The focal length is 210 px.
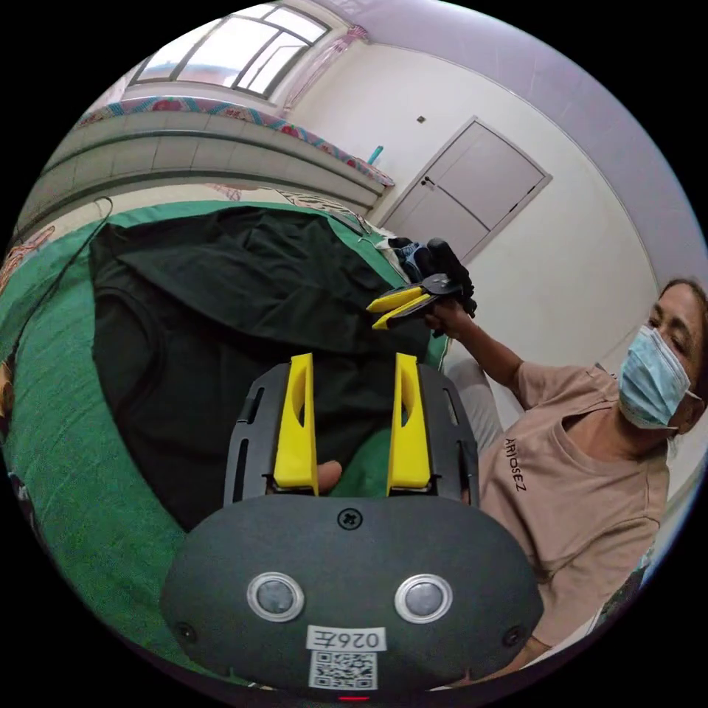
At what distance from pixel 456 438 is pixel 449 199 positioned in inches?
101.50

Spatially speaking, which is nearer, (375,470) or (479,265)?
(375,470)

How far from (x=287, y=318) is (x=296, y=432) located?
0.247 m

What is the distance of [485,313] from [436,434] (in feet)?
8.328

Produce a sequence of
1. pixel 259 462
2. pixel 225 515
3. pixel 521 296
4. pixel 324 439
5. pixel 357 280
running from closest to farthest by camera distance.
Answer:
pixel 225 515 → pixel 259 462 → pixel 324 439 → pixel 357 280 → pixel 521 296

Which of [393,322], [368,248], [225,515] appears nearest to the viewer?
[225,515]

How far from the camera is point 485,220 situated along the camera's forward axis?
5.431ft

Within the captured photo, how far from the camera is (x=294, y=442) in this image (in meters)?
0.073

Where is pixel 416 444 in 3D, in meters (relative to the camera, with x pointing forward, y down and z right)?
(0.073, 0.032, 0.022)

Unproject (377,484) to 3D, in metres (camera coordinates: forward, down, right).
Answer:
(0.233, 0.157, 0.024)

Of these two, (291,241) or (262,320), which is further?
(291,241)

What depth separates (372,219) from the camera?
85.36 inches

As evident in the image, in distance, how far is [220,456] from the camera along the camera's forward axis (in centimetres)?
15.4

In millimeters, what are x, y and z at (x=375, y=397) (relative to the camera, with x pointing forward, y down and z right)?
(315, 58, 24)

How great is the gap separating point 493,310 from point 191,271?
2.575 m

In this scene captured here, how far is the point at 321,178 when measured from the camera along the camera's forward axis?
124.4 cm

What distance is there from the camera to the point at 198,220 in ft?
0.882

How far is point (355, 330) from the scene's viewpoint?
374 millimetres

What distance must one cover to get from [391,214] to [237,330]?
2.523 m

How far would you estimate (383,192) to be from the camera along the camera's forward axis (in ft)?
6.375

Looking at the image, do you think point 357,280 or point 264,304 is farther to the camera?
point 357,280

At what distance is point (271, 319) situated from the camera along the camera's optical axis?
10.76 inches

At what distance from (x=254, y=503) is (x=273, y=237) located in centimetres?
49.2
